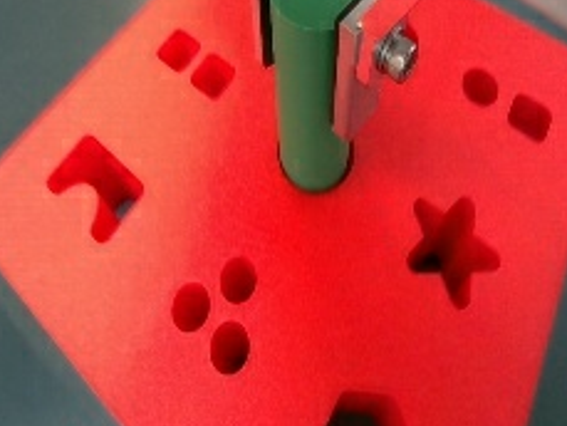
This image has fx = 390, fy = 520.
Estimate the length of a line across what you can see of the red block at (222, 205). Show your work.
True span: about 24.7 cm
Edges: (8, 151), (560, 292)
Span in pixels = sqrt((560 - 8)^2 + (292 - 151)^2) = 570 px
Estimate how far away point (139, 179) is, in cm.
17.5
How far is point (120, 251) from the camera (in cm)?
16.1
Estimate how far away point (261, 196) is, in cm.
17.0
